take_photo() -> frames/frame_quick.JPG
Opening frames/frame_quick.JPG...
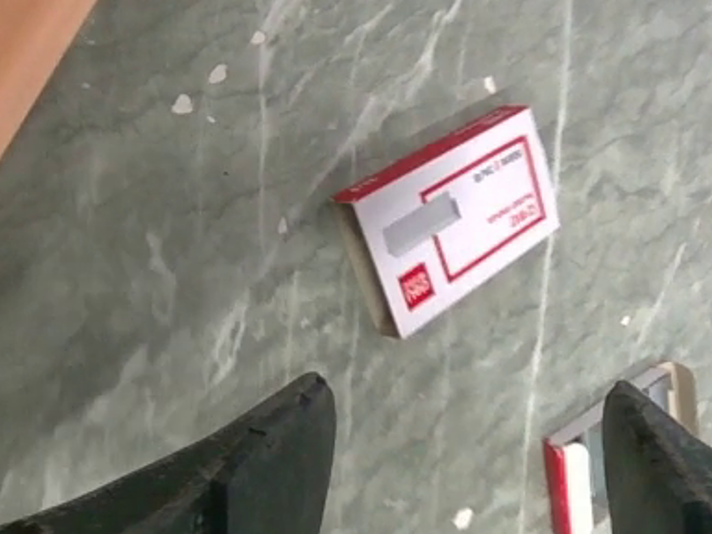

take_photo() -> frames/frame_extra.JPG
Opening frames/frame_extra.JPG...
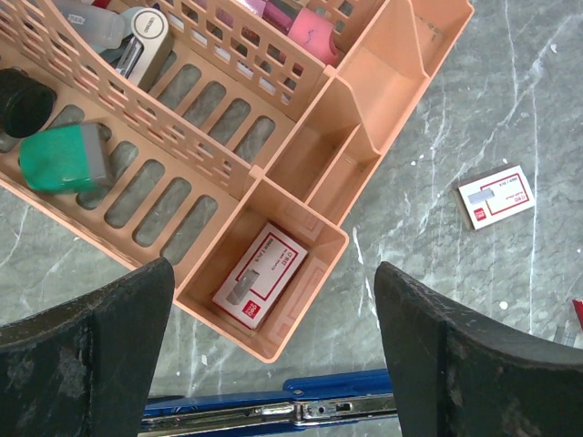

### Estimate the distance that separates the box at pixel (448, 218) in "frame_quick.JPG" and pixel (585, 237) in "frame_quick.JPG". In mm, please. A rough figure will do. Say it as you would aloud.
seventy-five millimetres

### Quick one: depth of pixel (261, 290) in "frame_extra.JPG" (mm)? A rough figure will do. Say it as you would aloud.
two hundred eighty-one millimetres

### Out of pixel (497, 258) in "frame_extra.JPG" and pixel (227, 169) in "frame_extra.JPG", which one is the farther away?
pixel (497, 258) in "frame_extra.JPG"

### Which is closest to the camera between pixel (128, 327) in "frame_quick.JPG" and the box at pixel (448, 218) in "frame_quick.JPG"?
pixel (128, 327) in "frame_quick.JPG"

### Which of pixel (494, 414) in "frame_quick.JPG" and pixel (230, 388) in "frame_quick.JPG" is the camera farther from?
pixel (494, 414) in "frame_quick.JPG"

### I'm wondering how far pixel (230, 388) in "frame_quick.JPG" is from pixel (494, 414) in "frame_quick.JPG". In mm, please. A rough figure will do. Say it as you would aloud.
ninety-two millimetres

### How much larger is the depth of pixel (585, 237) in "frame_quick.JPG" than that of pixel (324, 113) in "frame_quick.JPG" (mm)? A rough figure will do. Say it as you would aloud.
sixty-six millimetres

